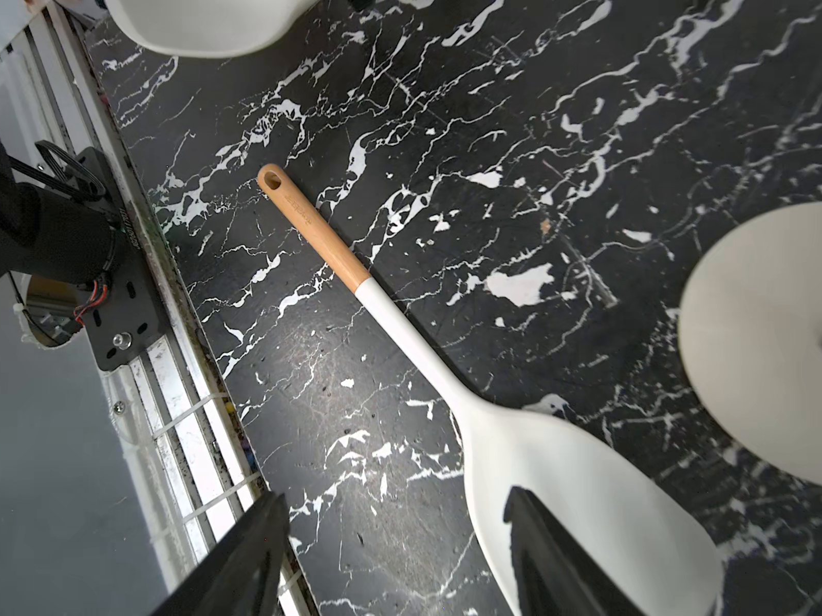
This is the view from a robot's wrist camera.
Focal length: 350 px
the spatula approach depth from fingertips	49 mm
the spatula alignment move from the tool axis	129 mm right and 92 mm down
